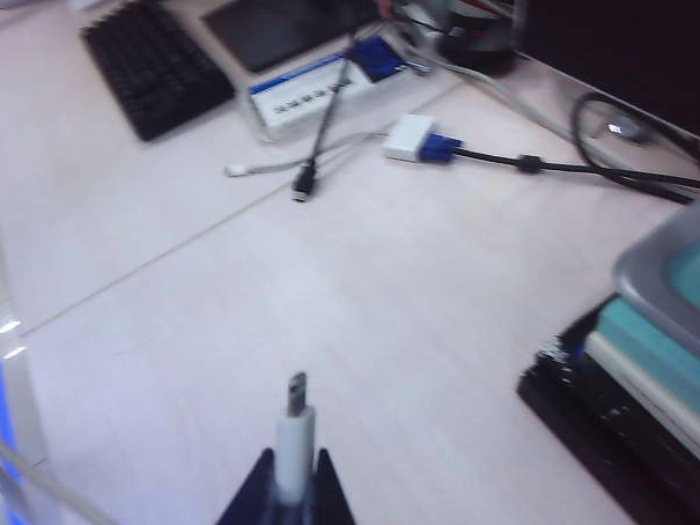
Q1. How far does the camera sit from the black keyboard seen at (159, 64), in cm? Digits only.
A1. 72.3

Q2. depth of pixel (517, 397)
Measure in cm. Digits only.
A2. 38.2

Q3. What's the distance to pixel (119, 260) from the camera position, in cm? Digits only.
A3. 55.0

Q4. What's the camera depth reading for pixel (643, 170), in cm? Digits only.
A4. 48.7

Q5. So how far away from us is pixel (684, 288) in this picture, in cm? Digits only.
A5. 30.1

